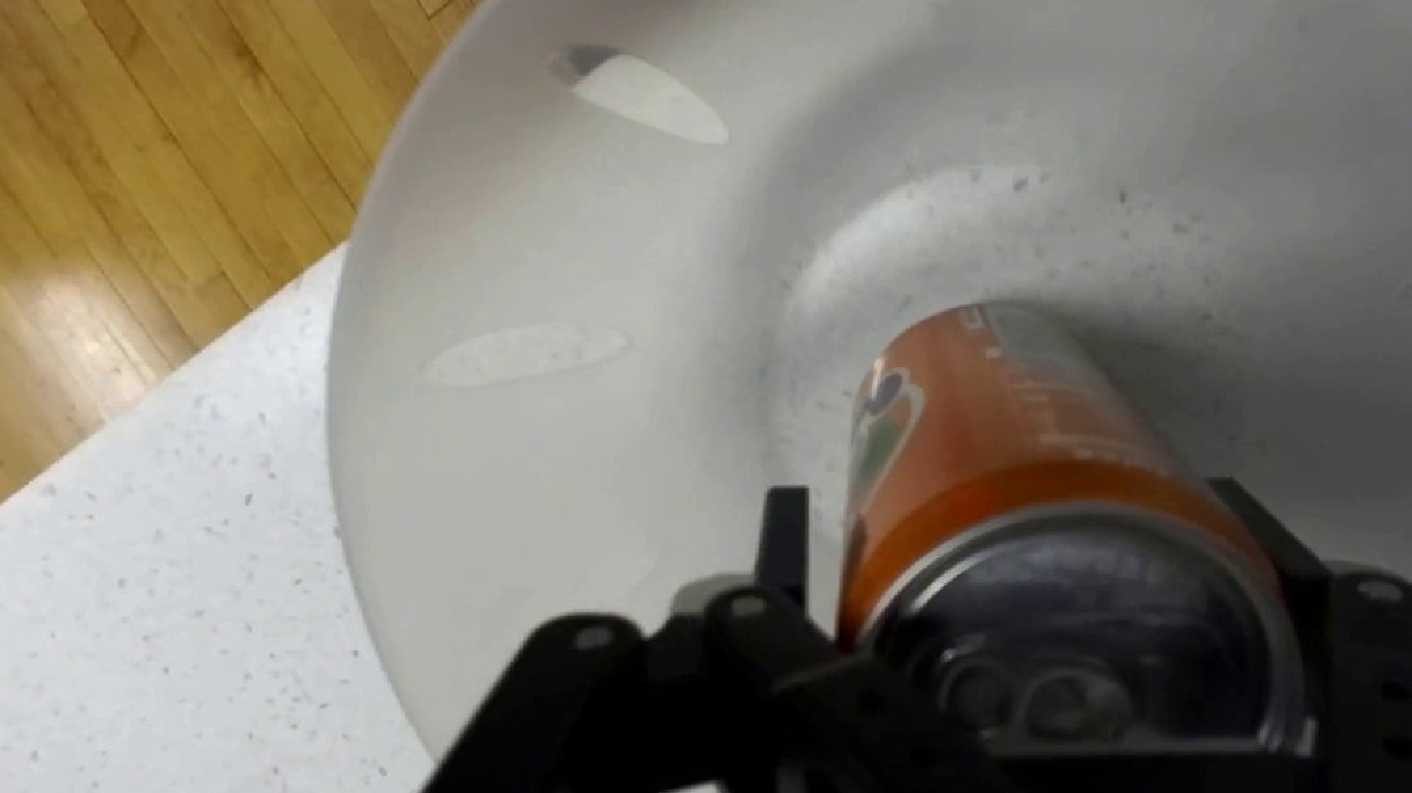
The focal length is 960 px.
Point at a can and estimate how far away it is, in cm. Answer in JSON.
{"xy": [1058, 582], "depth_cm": 11.5}
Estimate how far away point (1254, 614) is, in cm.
11.5
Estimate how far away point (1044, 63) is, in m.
0.19
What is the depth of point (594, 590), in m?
0.20
